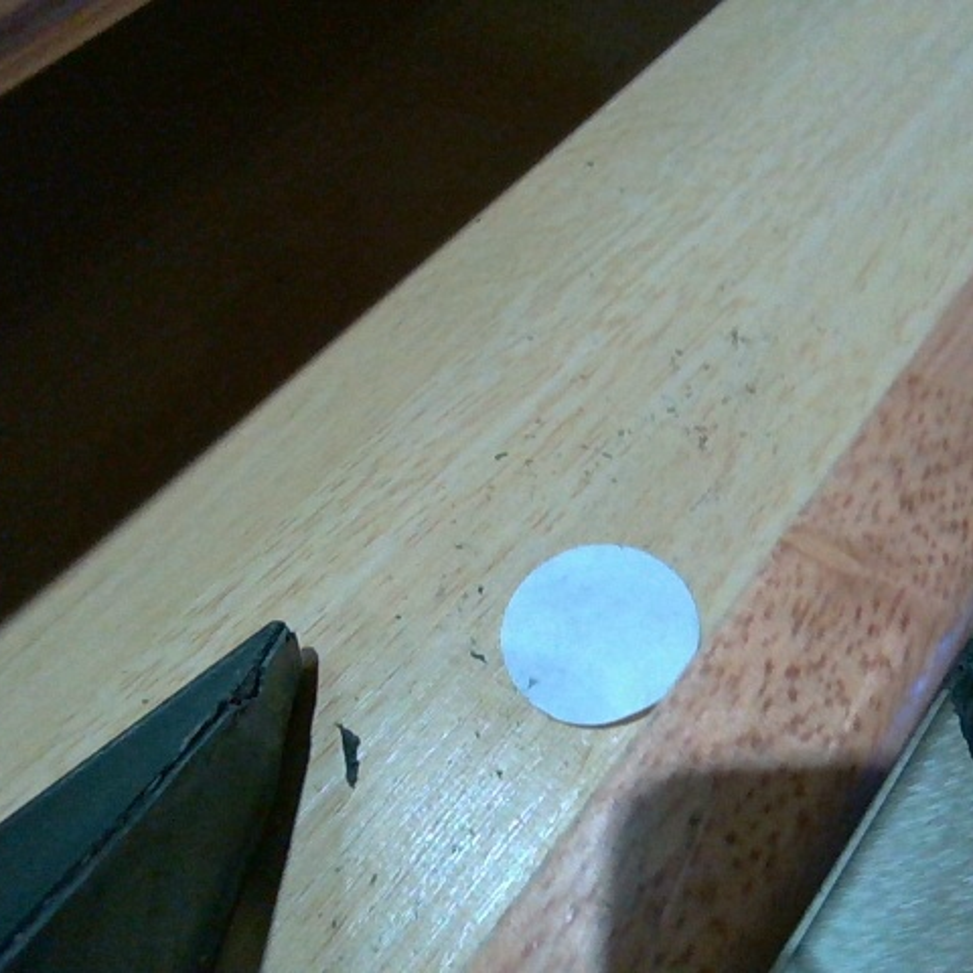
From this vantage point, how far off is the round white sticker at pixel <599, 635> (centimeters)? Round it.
The range from the camera to the round white sticker at pixel <599, 635> is 10 centimeters.

